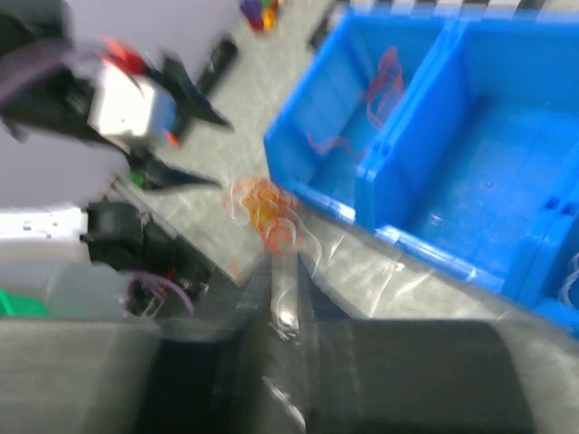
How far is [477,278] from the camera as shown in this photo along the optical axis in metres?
0.317

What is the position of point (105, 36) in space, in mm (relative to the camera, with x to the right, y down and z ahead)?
(-356, -332, 654)

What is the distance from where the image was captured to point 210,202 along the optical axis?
602 mm

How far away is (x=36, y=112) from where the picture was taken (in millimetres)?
297

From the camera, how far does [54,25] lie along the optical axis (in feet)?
0.868

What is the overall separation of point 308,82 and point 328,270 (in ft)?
0.772

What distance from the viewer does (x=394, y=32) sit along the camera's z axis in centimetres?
43.5

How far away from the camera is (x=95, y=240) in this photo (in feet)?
1.497

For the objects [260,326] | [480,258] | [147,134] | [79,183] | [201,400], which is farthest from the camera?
[79,183]

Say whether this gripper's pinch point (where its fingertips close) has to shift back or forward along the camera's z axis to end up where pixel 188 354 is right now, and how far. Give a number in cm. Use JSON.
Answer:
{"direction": "back", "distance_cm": 10.5}

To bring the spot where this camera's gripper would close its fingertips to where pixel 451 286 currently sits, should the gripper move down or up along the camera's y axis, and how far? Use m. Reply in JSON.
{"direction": "down", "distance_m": 0.056}

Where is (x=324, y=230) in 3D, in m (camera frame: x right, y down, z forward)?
(0.037, 0.020, 0.474)

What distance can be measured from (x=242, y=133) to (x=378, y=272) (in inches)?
14.09

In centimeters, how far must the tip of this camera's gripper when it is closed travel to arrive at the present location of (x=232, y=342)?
8.5

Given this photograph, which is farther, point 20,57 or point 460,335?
point 20,57

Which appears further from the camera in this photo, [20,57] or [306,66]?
[306,66]

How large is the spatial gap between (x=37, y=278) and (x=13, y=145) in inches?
10.41

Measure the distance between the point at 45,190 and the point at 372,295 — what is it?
65.7 centimetres

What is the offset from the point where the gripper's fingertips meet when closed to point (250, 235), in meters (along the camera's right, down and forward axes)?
(-0.064, 0.012, 0.383)

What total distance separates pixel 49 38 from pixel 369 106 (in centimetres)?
38.5

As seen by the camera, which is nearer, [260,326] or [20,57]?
[260,326]

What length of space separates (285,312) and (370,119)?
0.290 metres

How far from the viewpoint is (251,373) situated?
0.090 m

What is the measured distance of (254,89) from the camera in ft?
2.179

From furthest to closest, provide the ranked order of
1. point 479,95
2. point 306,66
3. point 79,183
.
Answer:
point 79,183, point 306,66, point 479,95

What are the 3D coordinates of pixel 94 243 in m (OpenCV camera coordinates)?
(-0.262, 0.037, 0.458)

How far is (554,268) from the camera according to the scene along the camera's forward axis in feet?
0.937
